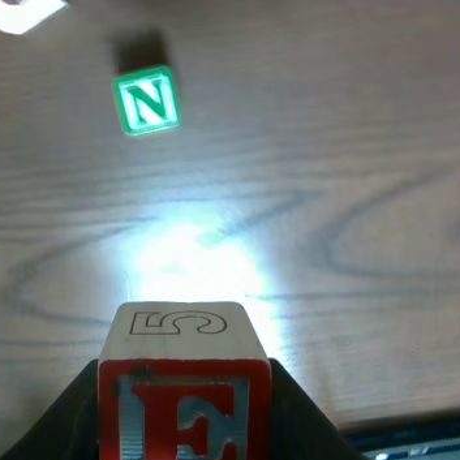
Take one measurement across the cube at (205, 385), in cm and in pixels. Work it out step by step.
Actual size ≈ 2.9 cm
Edges: (99, 385), (270, 385)
Size in the image = 270 - 99 = 171 px
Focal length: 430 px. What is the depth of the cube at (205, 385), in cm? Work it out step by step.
Distance = focal length × actual size / size in the image = 430 × 2.9 / 171 = 7.3 cm
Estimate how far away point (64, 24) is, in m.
0.223
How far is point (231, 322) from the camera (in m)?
0.086
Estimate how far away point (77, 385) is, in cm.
8.1
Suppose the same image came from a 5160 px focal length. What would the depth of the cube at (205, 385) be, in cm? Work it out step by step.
Distance = focal length × actual size / size in the image = 5160 × 2.9 / 171 = 87.5 cm
